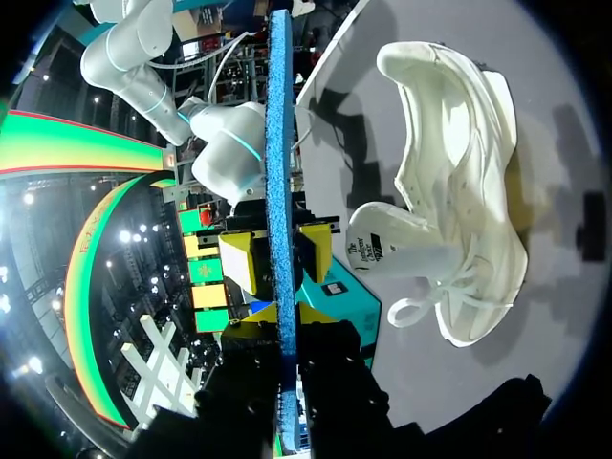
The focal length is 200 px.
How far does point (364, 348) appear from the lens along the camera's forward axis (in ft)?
1.352

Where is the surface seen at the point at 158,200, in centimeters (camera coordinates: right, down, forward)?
(-497.6, -97.0, 596.5)

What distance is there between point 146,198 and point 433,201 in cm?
728.0

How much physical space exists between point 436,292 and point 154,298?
7.216 metres

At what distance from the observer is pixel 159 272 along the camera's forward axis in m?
5.620

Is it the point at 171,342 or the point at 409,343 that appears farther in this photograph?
the point at 171,342

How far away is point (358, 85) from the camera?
325 mm

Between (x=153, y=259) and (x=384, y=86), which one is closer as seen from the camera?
(x=384, y=86)

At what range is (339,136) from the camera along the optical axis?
0.467m

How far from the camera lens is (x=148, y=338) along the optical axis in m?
4.125

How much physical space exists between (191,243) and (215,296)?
2.143 metres

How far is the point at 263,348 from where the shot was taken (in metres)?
0.074

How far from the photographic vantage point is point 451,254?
0.094 m

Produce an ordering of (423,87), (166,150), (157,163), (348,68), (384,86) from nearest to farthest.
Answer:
(423,87) → (384,86) → (348,68) → (157,163) → (166,150)

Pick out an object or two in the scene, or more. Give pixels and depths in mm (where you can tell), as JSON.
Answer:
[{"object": "insole", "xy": [279, 143], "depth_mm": 63}, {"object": "shoe", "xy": [459, 191]}]

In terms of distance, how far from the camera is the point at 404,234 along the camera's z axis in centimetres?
12.8

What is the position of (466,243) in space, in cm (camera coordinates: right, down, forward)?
(10.5, 1.0, 9.4)

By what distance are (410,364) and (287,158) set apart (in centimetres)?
41.7
